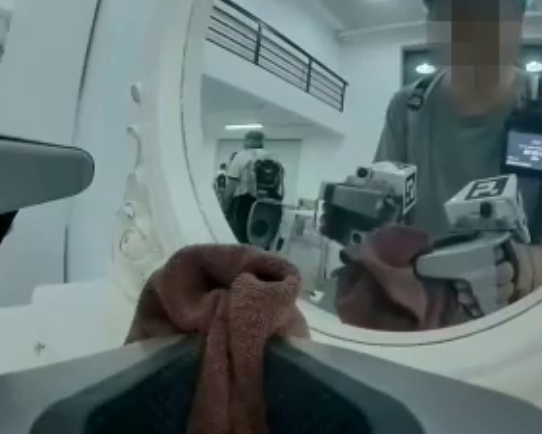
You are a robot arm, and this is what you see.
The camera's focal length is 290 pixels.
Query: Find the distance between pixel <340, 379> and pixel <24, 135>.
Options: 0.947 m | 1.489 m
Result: 0.947 m
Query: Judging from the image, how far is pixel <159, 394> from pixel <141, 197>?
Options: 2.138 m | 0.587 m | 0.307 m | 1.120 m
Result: 0.307 m
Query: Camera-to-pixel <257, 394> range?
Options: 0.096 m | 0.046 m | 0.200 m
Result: 0.096 m
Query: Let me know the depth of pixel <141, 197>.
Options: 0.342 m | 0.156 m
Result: 0.342 m
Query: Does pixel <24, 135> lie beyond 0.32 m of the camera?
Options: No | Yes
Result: Yes
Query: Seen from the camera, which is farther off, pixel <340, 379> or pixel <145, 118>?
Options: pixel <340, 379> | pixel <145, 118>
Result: pixel <145, 118>
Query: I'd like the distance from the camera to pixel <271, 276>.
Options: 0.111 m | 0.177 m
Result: 0.111 m
